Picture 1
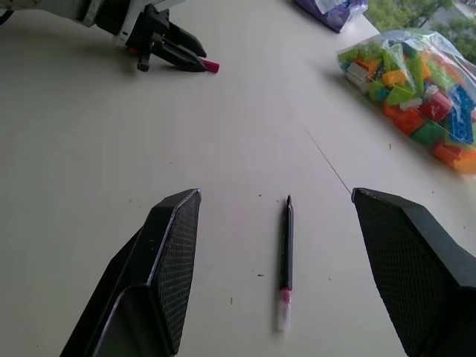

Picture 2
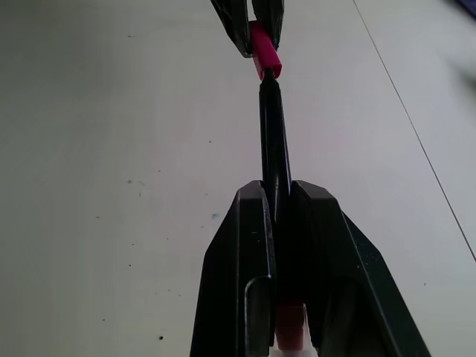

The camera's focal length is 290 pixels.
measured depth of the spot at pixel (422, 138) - 260 mm.
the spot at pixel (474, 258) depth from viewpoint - 208 mm.
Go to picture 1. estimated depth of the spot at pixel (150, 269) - 60 mm.
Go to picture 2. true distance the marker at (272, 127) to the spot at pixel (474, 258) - 206 mm.
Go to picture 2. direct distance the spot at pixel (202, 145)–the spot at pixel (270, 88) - 81 mm.
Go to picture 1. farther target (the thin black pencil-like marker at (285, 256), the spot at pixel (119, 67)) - The spot at pixel (119, 67).
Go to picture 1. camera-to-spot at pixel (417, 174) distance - 445 mm.
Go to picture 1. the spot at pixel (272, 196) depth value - 311 mm.
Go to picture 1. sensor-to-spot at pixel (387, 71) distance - 439 mm.
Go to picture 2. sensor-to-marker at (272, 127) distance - 102 mm.
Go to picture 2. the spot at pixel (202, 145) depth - 187 mm.
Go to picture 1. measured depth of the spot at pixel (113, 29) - 312 mm.
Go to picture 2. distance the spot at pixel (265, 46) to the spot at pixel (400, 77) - 234 mm.
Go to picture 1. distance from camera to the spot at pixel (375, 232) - 88 mm.
